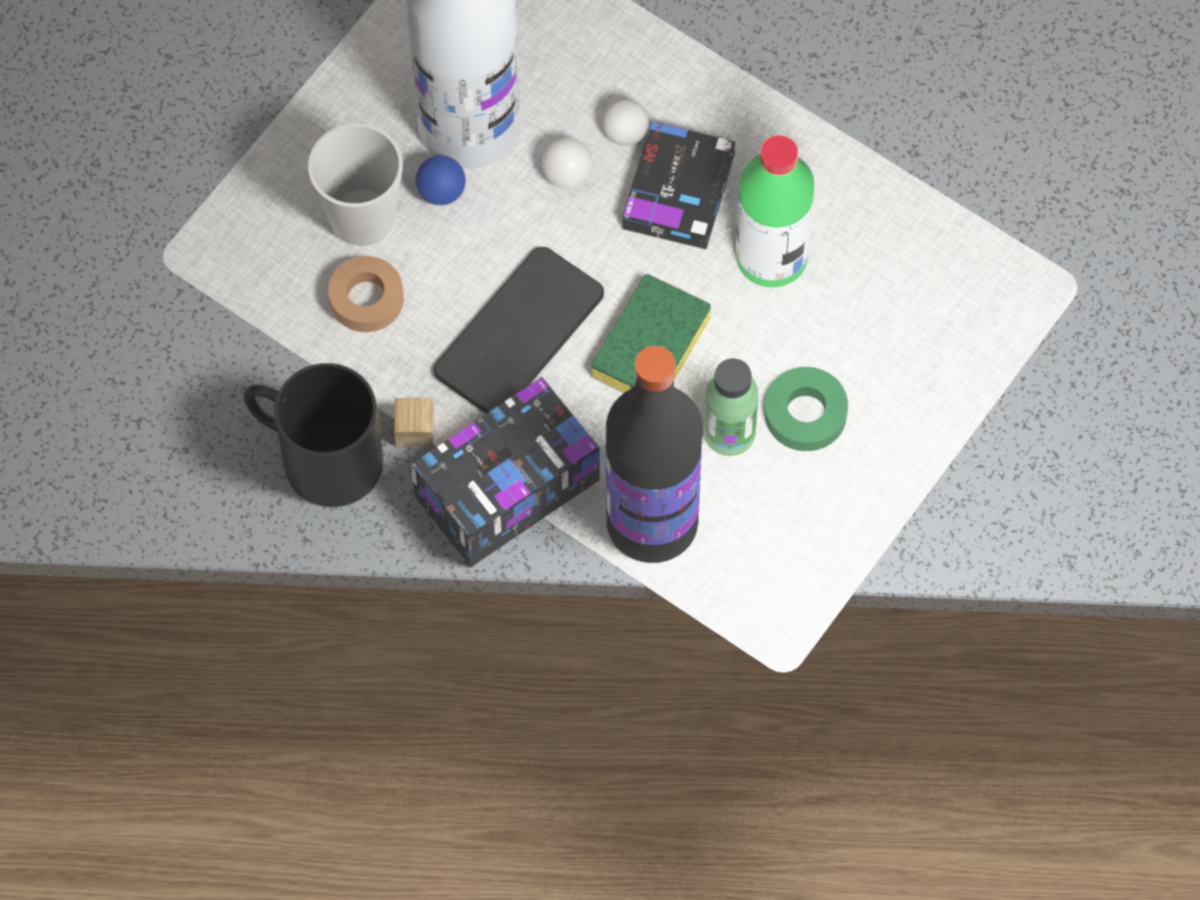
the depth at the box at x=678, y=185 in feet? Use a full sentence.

The box at x=678, y=185 sits 11.3 ft from the camera.

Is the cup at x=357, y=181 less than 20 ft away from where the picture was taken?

yes

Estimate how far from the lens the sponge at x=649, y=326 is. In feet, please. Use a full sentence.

The sponge at x=649, y=326 has a depth from the camera of 11.2 ft.

